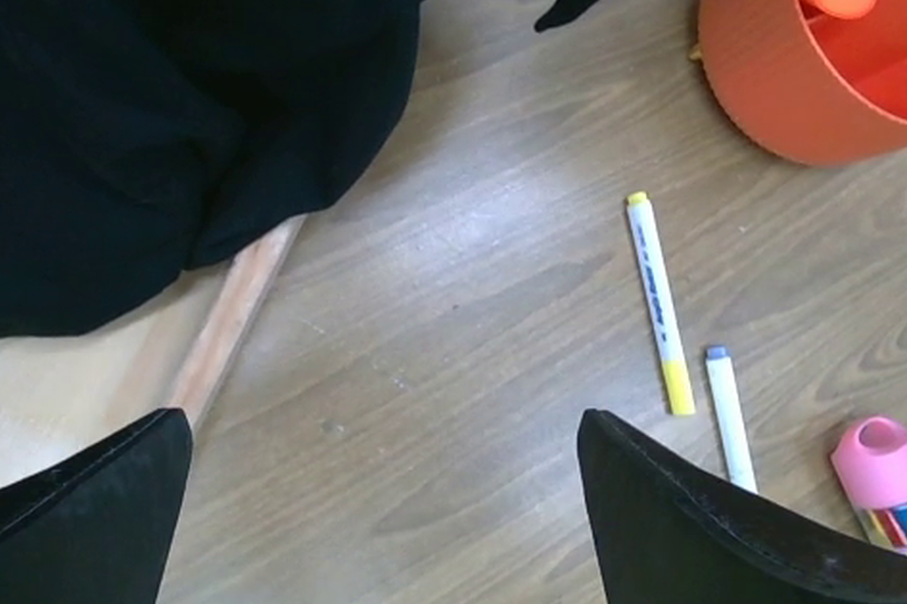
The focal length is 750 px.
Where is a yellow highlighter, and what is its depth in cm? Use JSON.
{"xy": [641, 211], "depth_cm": 40.4}
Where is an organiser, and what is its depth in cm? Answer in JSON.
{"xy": [823, 91], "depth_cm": 34.4}
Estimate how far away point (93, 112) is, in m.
0.225
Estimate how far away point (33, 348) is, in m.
0.342
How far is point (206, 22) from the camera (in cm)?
23.1
